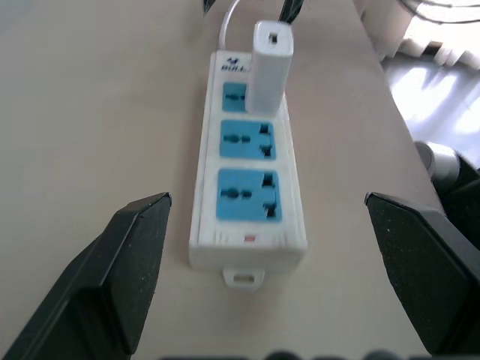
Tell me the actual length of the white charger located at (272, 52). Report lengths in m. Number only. 0.054
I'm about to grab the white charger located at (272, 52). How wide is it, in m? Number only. 0.021
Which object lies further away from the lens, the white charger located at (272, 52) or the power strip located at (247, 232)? white charger
